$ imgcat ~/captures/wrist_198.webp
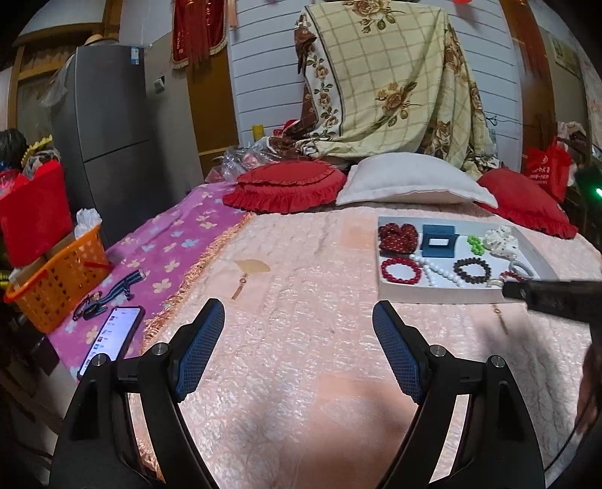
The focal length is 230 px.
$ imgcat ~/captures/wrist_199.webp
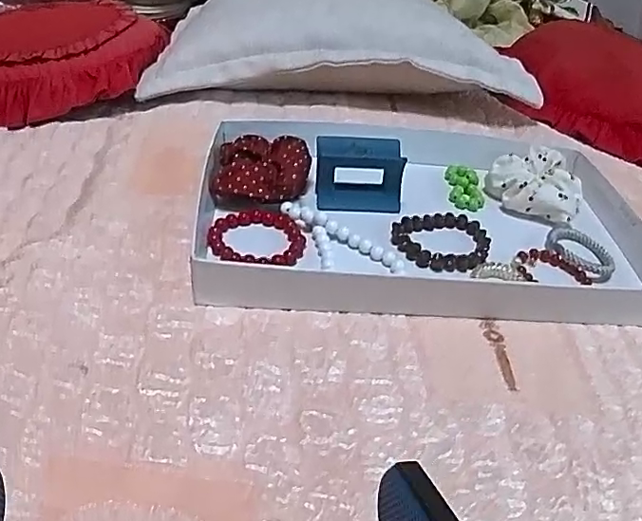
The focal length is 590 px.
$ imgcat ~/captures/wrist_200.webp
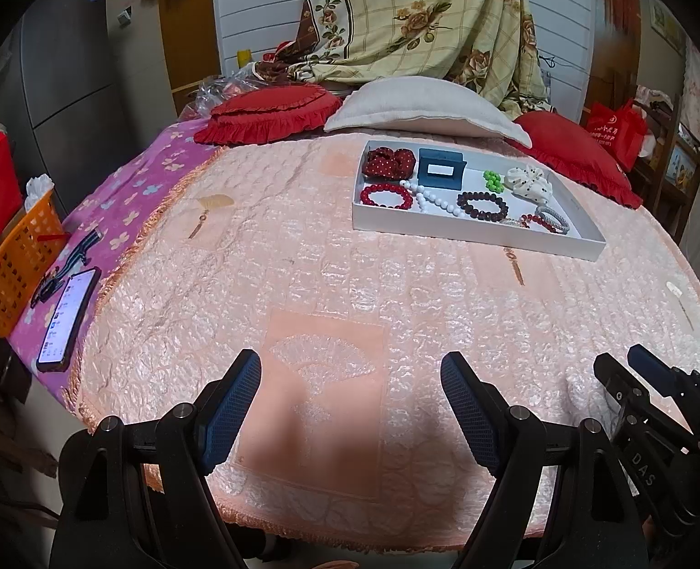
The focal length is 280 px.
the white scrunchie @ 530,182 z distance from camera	34.9 centimeters.
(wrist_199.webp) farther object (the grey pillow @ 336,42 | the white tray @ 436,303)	The grey pillow.
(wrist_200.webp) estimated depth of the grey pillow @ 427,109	46.1 centimeters.
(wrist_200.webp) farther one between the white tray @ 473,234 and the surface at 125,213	The surface at 125,213.
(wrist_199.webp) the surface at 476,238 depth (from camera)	41.5 centimeters.
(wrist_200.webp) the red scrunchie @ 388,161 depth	35.0 centimeters.
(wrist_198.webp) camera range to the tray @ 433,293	25.7 centimeters.
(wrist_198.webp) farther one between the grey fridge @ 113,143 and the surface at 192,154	The surface at 192,154.
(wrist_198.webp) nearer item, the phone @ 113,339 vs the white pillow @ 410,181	The phone.
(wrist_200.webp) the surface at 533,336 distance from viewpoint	20.7 centimeters.
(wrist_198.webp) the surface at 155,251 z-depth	49.3 centimeters.
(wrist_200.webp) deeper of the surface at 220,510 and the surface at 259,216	The surface at 259,216.
